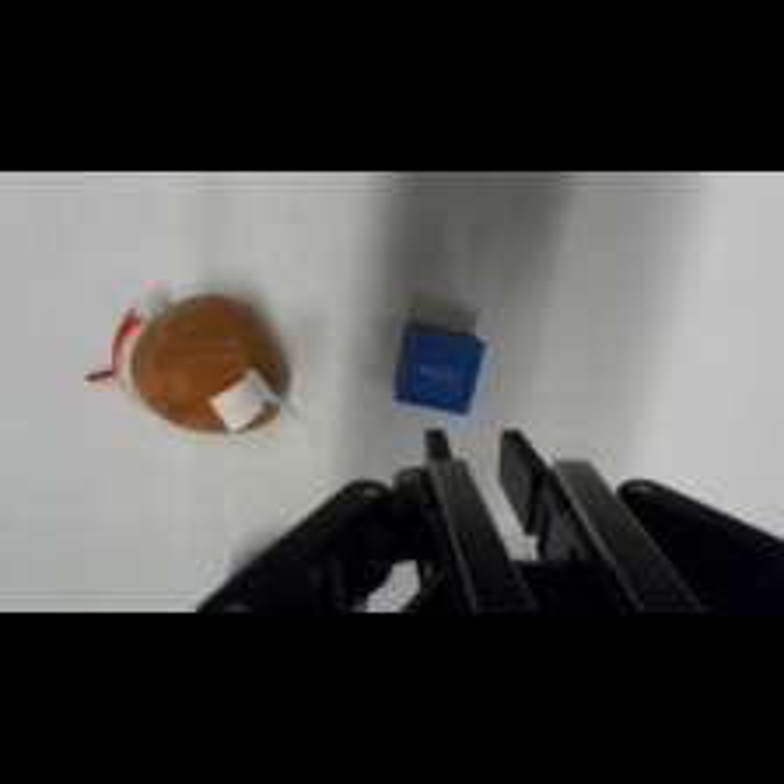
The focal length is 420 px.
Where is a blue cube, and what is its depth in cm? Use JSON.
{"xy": [439, 365], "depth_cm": 29.9}
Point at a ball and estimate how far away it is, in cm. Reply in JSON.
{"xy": [201, 362], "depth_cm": 27.4}
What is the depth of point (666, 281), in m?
0.337
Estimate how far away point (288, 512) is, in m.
0.378
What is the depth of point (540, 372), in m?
0.352
